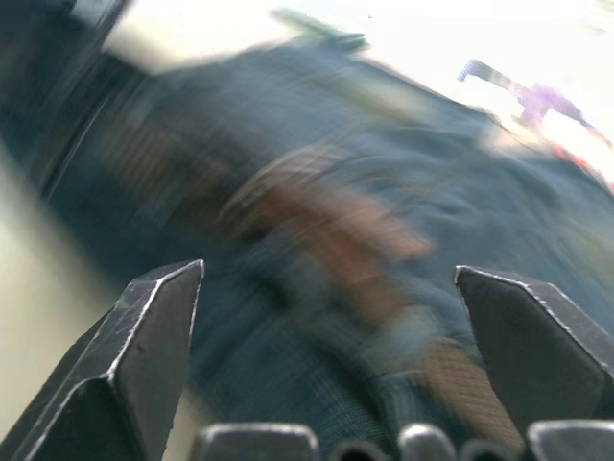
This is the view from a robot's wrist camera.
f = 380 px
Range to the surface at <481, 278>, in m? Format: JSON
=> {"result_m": 0.094}
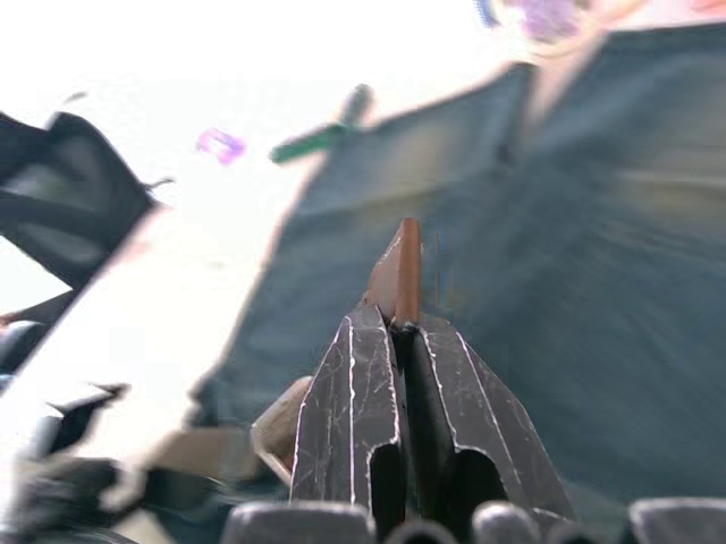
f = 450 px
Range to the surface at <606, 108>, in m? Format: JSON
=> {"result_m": 0.335}
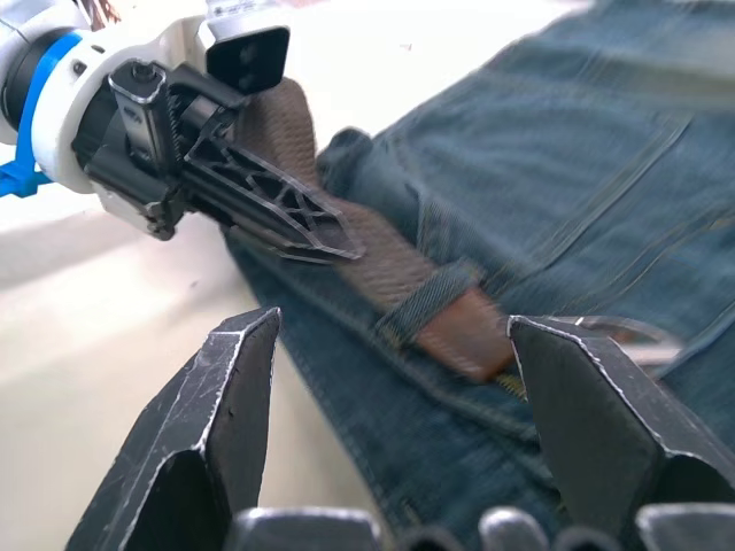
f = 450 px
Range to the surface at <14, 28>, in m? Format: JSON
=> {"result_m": 0.152}
